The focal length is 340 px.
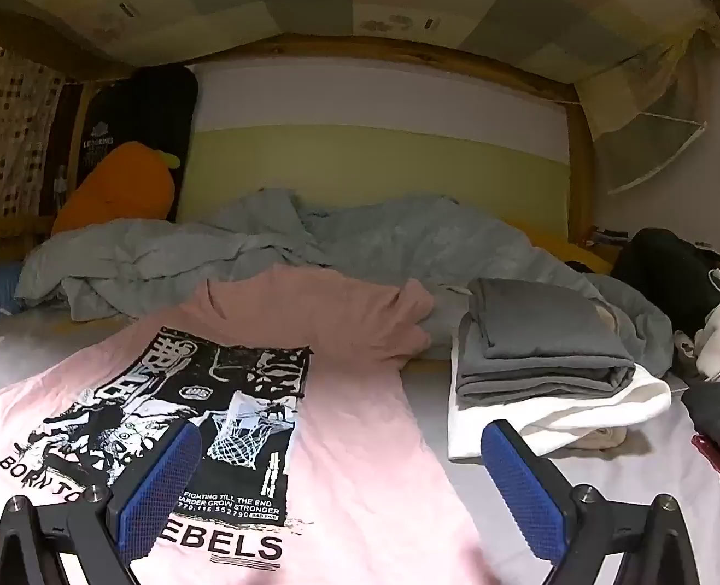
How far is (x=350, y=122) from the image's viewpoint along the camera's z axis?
102.8 cm

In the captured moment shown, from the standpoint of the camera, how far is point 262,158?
3.359 feet

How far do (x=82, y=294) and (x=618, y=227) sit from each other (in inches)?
59.62

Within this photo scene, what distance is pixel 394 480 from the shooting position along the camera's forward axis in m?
0.205

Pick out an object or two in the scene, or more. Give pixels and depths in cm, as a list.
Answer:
- rumpled grey duvet [244, 261]: 62.5 cm

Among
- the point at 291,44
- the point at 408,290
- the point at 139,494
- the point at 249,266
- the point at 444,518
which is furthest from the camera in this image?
the point at 291,44

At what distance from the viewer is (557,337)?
252 mm

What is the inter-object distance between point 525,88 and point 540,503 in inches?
54.74

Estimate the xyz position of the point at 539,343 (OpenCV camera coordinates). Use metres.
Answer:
(0.150, 0.039, 0.250)

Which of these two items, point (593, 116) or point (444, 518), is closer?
point (444, 518)

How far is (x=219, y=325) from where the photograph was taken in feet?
1.679

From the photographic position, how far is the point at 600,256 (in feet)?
3.109

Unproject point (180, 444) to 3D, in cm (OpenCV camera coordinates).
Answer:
(-5.2, 4.3, 8.0)

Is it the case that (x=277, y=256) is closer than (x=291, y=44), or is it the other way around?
(x=277, y=256)

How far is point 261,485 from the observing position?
0.190 metres

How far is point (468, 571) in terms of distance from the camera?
4.84 inches

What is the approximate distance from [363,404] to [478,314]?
145 millimetres

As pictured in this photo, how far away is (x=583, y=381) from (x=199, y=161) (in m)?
1.203
